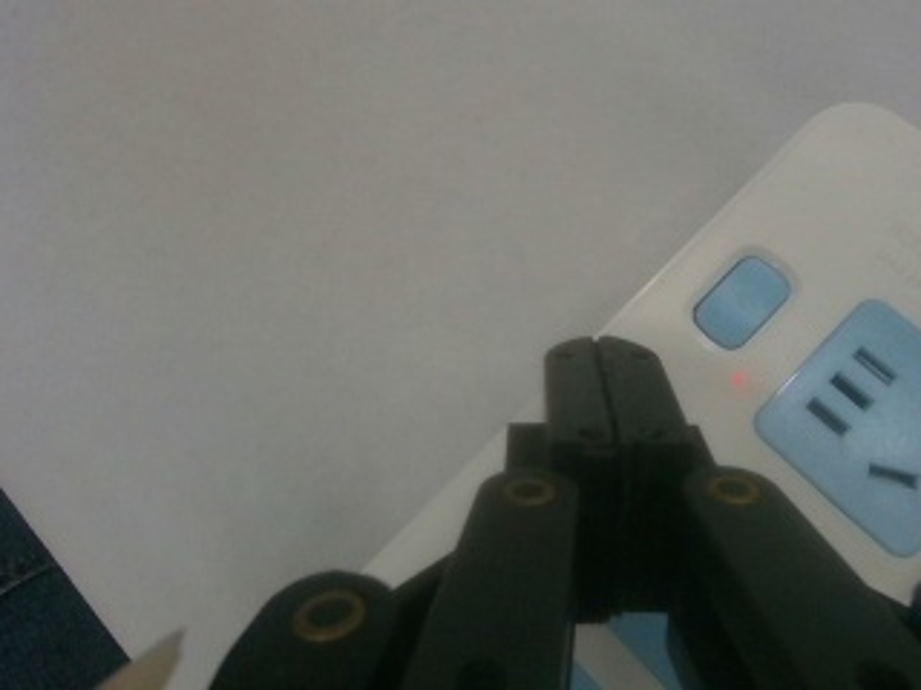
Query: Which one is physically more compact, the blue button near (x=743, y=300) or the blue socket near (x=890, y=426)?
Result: the blue button
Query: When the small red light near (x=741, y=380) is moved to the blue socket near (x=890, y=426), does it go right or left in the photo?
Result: right
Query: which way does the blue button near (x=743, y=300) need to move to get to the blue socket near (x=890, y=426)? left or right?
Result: right
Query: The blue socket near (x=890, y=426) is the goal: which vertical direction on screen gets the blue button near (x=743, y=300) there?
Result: down
